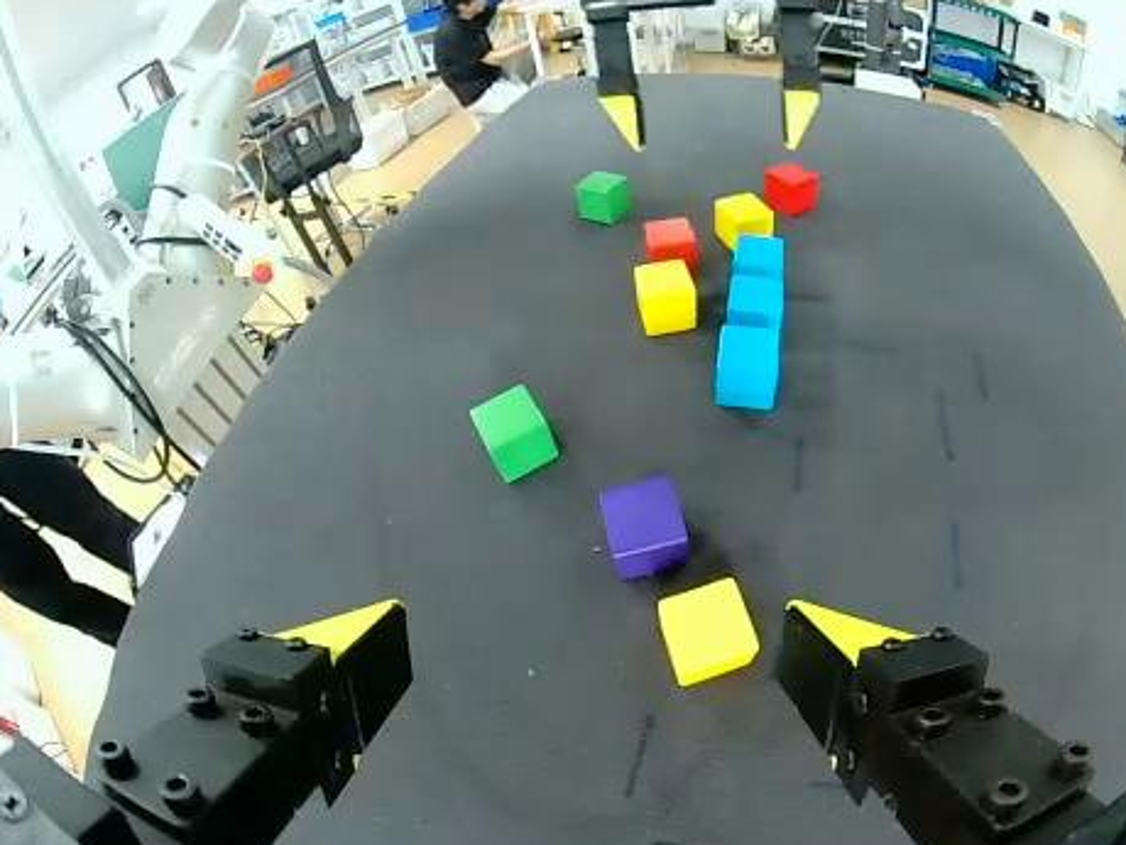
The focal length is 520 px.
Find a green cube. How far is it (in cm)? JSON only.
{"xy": [517, 439], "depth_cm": 23.5}
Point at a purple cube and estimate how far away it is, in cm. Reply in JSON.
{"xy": [649, 537], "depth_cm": 19.7}
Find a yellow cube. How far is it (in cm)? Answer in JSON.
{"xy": [708, 630], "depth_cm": 17.1}
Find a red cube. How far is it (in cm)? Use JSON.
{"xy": [789, 182], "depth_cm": 34.2}
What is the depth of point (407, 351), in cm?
32.6
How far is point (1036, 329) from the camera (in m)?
0.268
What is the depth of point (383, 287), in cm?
37.7
